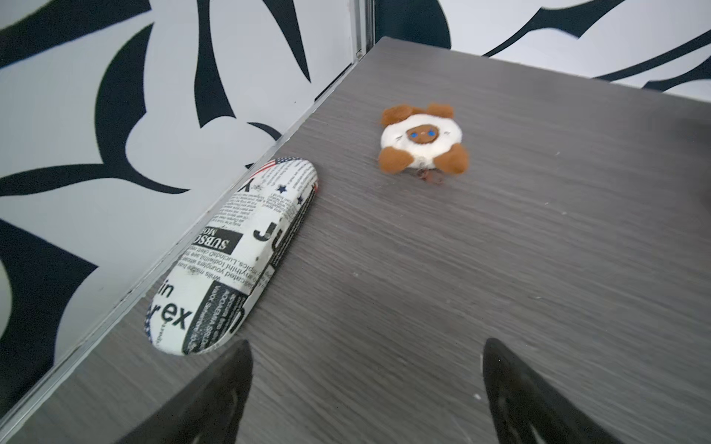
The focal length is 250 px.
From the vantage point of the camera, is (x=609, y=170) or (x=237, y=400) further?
(x=609, y=170)

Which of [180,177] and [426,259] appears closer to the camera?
[426,259]

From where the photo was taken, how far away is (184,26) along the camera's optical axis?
0.225 meters

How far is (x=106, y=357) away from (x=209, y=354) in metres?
0.070

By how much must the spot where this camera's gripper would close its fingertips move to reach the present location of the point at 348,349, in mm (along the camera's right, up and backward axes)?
(-8, -34, -71)

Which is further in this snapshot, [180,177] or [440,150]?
[180,177]

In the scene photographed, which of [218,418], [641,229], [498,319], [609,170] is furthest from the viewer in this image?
[609,170]

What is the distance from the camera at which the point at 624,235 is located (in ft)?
0.673

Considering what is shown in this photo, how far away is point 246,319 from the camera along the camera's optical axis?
176 millimetres

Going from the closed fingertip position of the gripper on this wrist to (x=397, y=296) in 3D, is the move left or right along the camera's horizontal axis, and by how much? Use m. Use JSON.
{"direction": "right", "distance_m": 0.028}

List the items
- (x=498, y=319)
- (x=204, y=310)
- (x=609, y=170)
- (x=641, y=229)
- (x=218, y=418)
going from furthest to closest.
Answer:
1. (x=609, y=170)
2. (x=641, y=229)
3. (x=498, y=319)
4. (x=204, y=310)
5. (x=218, y=418)

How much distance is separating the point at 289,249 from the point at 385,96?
237mm

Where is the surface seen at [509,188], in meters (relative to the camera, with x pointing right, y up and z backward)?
(0.143, 0.023, -0.237)

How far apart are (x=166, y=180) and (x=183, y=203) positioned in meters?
0.032

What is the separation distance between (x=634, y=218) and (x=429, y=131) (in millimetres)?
190

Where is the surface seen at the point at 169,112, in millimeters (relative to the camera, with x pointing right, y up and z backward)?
(-182, 92, -237)

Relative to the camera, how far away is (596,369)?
156 millimetres

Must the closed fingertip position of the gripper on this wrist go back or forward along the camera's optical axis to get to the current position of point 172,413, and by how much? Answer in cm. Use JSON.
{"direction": "back", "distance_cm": 3.4}

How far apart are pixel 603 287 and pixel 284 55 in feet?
1.339

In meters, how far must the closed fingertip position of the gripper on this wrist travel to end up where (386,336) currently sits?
0.082

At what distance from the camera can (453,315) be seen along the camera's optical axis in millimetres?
176

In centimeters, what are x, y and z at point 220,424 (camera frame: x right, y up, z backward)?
(-4.5, -6.3, -7.9)

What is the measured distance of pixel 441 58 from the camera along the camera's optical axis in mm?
388

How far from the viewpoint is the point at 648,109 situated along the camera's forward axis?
0.988 ft

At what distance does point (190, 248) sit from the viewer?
0.179 meters

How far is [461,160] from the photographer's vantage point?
8.50 inches

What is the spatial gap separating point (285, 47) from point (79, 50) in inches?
8.39
